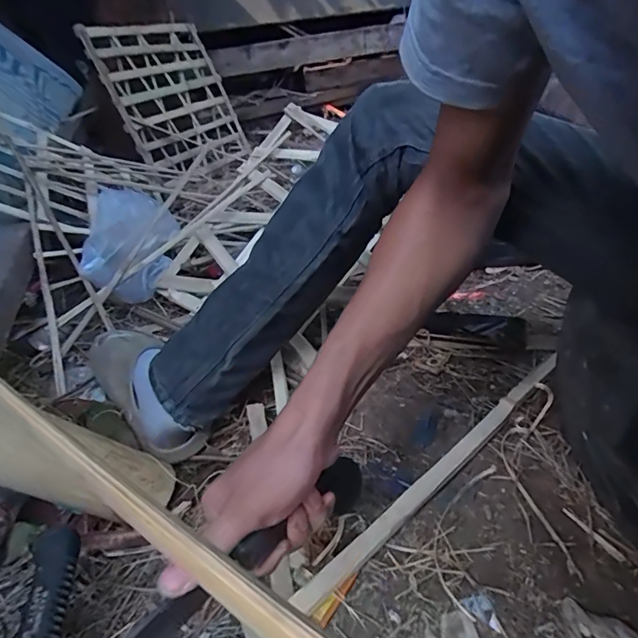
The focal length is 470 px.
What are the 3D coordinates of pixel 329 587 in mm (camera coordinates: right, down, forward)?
(9, 227, 395)

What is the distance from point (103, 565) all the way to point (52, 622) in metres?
0.128

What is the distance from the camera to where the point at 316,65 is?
6.581ft

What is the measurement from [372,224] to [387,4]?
197.7cm

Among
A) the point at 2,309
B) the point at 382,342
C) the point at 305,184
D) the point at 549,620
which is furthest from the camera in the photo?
the point at 2,309

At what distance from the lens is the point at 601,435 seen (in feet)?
1.404

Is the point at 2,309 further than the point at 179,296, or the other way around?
the point at 179,296

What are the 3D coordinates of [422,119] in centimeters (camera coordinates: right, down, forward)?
(10.5, -20.1, 47.0)

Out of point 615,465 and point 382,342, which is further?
point 615,465

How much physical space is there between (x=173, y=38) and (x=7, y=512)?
1364mm

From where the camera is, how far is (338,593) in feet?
1.292

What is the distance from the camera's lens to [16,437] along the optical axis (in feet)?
1.425

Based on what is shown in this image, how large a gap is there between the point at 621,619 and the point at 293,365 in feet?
1.447

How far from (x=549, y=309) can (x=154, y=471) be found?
65.1 cm

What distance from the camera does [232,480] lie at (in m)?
0.300

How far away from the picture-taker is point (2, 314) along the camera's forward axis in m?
0.639

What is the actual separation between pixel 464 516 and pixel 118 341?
1.672ft

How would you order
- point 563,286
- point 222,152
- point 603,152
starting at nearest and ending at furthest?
1. point 603,152
2. point 563,286
3. point 222,152

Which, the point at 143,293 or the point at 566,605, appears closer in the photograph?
the point at 566,605

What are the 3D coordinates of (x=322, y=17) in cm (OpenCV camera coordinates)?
(1.7, -127.5, 197.5)

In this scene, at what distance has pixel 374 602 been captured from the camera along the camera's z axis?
39.3 cm

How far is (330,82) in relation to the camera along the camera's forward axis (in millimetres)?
2039

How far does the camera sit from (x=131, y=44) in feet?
4.098
